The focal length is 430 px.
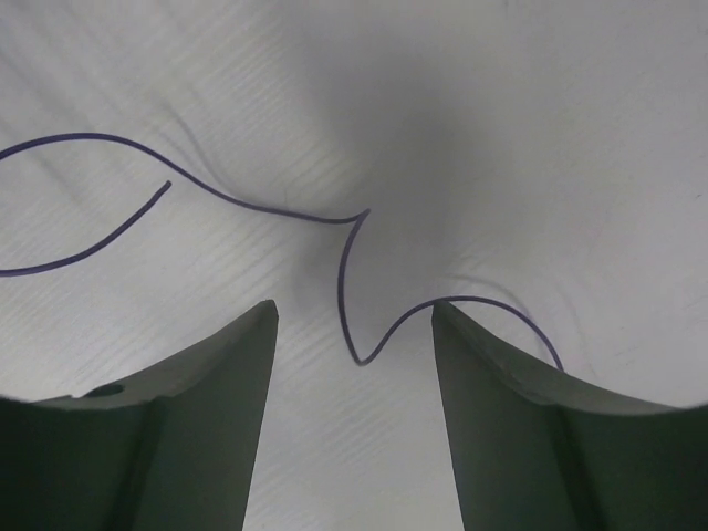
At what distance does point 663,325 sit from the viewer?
0.17 metres

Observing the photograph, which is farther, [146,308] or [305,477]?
[305,477]

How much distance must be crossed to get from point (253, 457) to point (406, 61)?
138mm

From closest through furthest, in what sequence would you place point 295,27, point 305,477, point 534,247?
point 295,27, point 534,247, point 305,477

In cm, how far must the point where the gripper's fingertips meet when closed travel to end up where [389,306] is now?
2.4

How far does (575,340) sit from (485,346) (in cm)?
9.1

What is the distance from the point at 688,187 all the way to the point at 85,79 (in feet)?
0.72

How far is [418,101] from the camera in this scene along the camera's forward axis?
15.1cm

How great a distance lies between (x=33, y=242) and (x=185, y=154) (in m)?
0.07

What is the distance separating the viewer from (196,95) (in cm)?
14.8

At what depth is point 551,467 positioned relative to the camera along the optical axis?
0.06 m

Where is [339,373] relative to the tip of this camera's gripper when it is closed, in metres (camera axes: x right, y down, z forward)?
(-0.006, 0.026, 0.026)

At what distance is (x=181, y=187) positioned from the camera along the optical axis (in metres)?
0.15

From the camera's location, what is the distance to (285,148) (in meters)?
0.15

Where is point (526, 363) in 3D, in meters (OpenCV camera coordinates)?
(0.037, 0.021, 0.093)

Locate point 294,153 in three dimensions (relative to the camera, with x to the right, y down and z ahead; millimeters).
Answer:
(-22, -41, 154)

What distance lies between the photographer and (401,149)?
15.5 cm

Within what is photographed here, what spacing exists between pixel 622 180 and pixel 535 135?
3.8 cm

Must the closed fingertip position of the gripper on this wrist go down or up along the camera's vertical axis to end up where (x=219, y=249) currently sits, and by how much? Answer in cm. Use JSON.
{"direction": "up", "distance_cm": 2.4}

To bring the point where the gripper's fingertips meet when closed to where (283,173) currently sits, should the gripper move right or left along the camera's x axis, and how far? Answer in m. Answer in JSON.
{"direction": "left", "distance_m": 0.025}

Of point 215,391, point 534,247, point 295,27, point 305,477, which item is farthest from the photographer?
point 305,477

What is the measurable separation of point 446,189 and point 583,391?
0.10 metres

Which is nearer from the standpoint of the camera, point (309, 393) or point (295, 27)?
point (295, 27)

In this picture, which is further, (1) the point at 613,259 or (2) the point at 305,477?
(2) the point at 305,477

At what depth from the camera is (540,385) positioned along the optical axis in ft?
0.27

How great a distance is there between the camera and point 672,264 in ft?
0.55

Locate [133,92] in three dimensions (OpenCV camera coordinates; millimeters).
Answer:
(-77, -60, 146)
